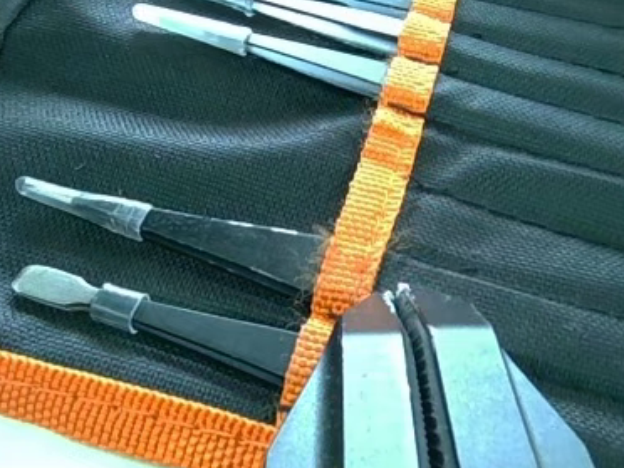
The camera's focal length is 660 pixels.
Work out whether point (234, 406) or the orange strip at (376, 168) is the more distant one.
the orange strip at (376, 168)
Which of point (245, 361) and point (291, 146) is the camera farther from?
point (291, 146)
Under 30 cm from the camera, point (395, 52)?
yep
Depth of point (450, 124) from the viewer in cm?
12.5 cm
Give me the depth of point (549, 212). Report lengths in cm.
11.7 cm
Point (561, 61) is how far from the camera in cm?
14.2 cm
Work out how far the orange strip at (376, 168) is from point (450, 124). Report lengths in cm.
1.7 cm
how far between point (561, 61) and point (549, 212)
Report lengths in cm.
4.4 cm
